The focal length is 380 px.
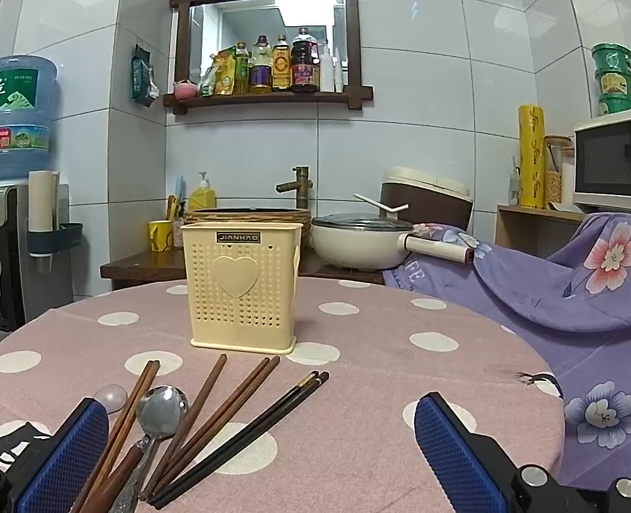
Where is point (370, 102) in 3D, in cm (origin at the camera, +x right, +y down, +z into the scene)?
(21.2, -56.4, 132.1)

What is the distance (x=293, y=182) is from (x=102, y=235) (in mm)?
643

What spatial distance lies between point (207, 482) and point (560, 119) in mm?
1477

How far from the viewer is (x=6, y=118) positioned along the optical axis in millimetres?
764

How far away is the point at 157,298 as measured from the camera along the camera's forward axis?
0.678 m

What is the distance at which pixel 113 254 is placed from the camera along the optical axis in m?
1.055

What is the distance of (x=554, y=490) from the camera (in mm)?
59

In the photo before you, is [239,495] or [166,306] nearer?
[239,495]

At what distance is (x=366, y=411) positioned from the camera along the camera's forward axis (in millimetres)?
331

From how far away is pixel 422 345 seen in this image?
1.624 feet

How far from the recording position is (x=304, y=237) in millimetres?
1111

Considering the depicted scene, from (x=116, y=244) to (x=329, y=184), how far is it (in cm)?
76.4

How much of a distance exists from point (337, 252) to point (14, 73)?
105.9cm

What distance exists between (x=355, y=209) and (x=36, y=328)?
111.4cm

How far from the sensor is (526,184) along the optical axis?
116.9 centimetres

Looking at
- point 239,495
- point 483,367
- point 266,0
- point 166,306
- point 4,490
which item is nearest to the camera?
point 4,490

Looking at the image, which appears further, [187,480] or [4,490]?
[187,480]

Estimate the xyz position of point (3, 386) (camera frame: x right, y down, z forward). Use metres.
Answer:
(-0.336, 0.136, 0.295)

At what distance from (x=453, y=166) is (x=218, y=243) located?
1146 millimetres

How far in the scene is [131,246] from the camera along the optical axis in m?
1.159

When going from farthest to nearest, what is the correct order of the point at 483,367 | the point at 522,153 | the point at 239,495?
the point at 522,153 → the point at 483,367 → the point at 239,495

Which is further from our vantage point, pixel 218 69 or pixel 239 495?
pixel 218 69

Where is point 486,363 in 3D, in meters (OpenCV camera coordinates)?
(0.220, 0.128, 0.438)
